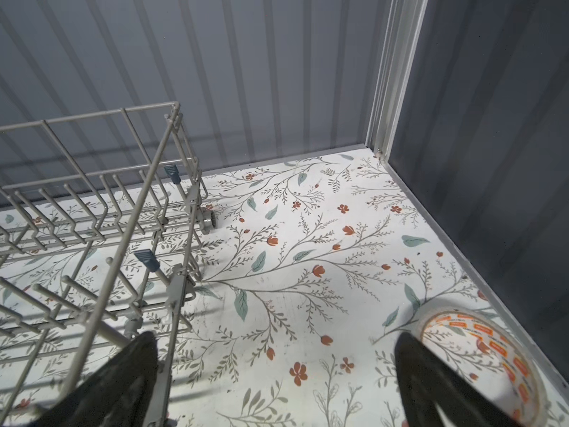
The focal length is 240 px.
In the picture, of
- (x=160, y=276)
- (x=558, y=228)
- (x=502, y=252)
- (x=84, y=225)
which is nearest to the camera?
(x=160, y=276)

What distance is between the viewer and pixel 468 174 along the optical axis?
0.313m

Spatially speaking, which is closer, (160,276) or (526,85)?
(160,276)

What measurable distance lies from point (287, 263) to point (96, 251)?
277 millimetres

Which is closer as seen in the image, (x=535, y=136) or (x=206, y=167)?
(x=535, y=136)

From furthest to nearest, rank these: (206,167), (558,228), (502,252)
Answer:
(206,167) > (502,252) > (558,228)

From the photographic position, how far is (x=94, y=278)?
1.010ft

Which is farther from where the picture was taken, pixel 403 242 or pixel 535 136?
pixel 403 242

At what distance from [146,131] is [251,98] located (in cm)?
19.4

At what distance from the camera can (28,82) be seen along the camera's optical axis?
334 mm

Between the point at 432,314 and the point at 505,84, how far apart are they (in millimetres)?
230

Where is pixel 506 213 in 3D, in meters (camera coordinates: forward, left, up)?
(0.276, -0.247, 0.000)

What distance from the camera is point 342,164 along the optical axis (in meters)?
0.434

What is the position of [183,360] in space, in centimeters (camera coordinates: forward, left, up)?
(23.9, 10.2, -13.8)

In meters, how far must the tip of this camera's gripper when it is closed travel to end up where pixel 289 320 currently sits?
0.175

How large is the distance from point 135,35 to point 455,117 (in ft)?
1.465

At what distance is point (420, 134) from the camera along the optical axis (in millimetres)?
391

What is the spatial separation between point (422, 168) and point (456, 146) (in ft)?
0.256

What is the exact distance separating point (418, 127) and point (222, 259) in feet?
1.193

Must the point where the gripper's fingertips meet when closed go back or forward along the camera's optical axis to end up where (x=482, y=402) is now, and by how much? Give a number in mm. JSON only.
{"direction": "back", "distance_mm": 29}

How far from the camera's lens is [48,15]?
291 millimetres

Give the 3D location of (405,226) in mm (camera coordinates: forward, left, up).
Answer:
(332, -165, -16)

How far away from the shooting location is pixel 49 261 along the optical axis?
1.087 feet

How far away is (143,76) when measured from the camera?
0.357m

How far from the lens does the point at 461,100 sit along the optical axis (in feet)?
1.001

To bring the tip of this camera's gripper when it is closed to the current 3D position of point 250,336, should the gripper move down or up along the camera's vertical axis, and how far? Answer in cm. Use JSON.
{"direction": "down", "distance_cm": 7.2}

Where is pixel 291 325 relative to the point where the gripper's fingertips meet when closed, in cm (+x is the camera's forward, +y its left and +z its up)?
(16.0, -1.1, -6.2)
